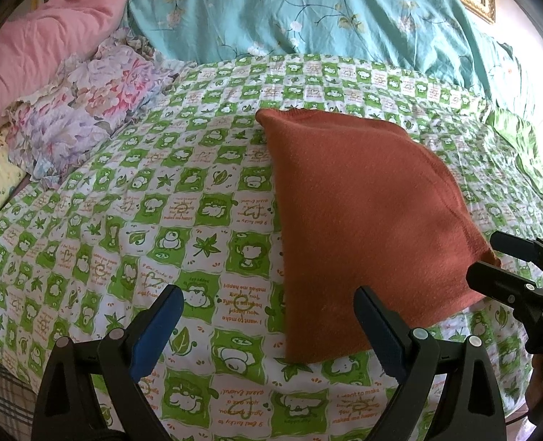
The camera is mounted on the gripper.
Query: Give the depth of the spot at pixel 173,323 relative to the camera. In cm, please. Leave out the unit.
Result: 9.3
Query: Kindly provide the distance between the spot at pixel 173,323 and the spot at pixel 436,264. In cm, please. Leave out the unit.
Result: 20.0
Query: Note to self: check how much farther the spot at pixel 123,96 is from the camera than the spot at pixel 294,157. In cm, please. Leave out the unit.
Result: 13.1
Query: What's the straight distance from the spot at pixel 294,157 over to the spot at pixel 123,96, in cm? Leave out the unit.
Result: 40.4
